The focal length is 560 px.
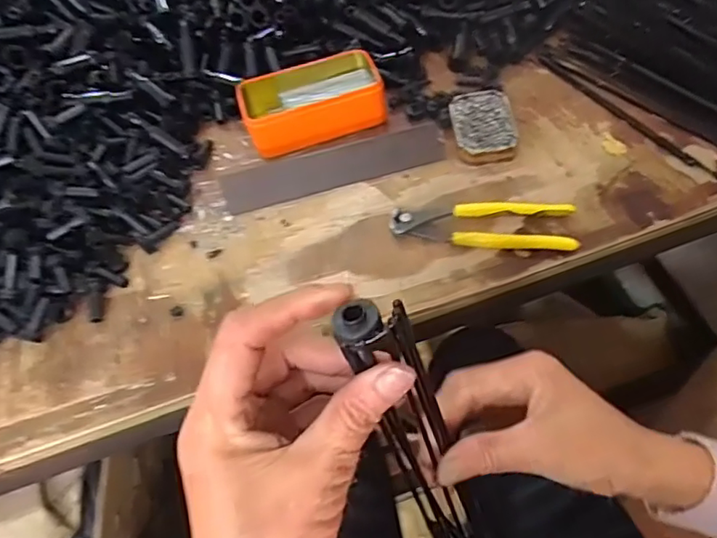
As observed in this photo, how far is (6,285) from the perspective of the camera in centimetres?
52.2

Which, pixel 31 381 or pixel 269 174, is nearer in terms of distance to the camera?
pixel 31 381

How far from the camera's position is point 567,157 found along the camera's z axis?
528 mm

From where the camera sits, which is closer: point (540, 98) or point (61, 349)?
point (61, 349)

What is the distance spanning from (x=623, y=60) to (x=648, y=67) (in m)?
0.029

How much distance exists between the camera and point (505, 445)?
29.2cm

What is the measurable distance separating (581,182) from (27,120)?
532 millimetres

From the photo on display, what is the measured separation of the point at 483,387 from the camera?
0.304 m

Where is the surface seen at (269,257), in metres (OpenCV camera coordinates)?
(-0.077, -0.012, 0.526)

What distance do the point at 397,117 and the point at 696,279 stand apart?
790 millimetres

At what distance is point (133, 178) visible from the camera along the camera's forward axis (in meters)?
0.571

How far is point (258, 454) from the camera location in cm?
22.6

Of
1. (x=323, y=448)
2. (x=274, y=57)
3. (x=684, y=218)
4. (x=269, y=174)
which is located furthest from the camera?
(x=274, y=57)

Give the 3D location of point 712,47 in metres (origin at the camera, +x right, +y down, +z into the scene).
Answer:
(0.361, -0.225, 0.521)

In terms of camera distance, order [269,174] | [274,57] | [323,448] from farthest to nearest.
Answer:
[274,57] > [269,174] > [323,448]

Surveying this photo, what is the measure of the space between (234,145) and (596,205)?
0.377 meters

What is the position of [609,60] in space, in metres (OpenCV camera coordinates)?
(0.281, -0.232, 0.586)

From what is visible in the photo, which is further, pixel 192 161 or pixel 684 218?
pixel 192 161

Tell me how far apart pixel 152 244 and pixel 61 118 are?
0.166m

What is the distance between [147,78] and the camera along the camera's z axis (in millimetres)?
636

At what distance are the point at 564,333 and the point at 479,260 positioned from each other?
75.0cm

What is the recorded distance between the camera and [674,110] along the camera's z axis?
531 millimetres

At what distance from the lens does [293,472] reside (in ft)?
0.726
